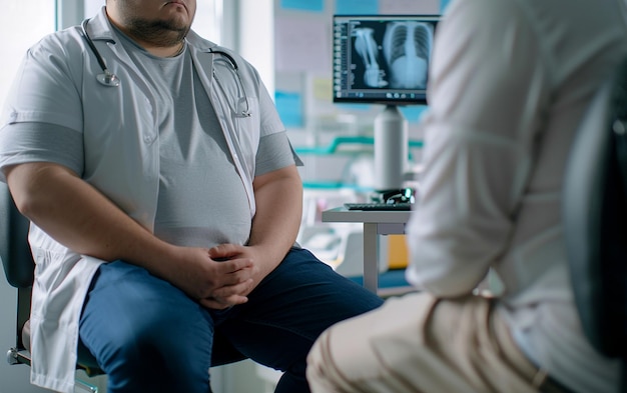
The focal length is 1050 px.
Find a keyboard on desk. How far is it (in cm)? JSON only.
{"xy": [379, 206], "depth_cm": 366.4}
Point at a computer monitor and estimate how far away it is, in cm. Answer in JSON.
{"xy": [382, 58], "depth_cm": 406.2}
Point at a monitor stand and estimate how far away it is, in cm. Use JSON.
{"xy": [390, 149], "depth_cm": 405.6}
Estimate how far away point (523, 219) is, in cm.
230.8
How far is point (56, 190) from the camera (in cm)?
307.5
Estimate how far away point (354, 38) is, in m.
4.056
